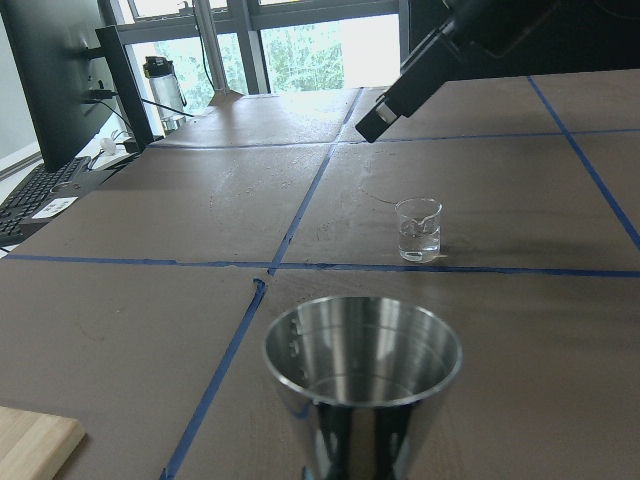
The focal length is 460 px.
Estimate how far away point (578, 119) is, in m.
0.826
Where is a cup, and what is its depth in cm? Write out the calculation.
Pixel: (423, 235)
Opposite edges: (398, 230), (439, 230)
Size in pixels = 439 - 398 = 41 px
Real size ~ 4.4 cm
Depth = focal length * real size / size in pixels = 460 * 4.4 / 41 = 49.4 cm
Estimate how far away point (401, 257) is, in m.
0.535
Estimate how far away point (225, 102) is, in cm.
121.0
